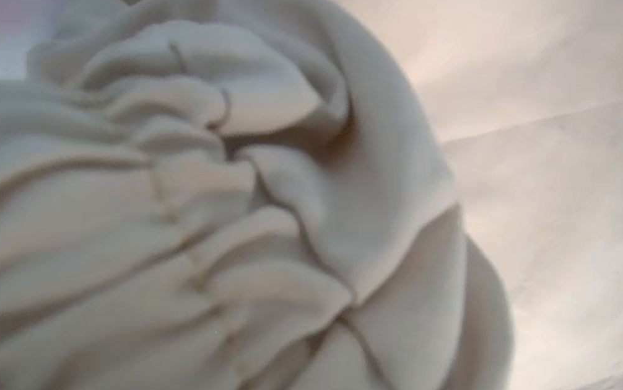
What is the distance between the camera and pixel (525, 350)? [centimeters] No need to be exact.
Answer: 22
How much farther than pixel (27, 14) is pixel (622, 165) from the camera? [centimeters] No need to be exact.
Answer: 3
Depth check: is pixel (569, 334) in front of pixel (414, 52) from the camera's point of view?
Answer: no
Please estimate how far pixel (622, 165) lies from pixel (552, 291). [centimeters] No need to be exact.
Answer: 7
Please tell me the depth of pixel (464, 79) as seen from the camera. [centimeters] No need to be exact.
Answer: 20
Find out if pixel (552, 291) is farther than 30cm from the camera
Answer: no
